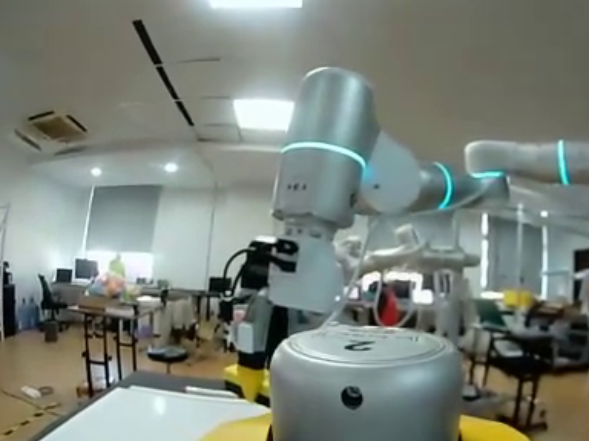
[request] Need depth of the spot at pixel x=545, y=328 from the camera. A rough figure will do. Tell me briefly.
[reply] About 1.7 m from the camera.
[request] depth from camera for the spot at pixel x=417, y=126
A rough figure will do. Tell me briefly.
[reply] Approximately 3.2 m.
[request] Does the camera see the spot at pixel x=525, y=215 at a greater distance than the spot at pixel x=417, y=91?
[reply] Yes.
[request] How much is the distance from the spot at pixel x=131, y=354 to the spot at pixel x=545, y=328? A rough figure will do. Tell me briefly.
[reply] roughly 3.9 m
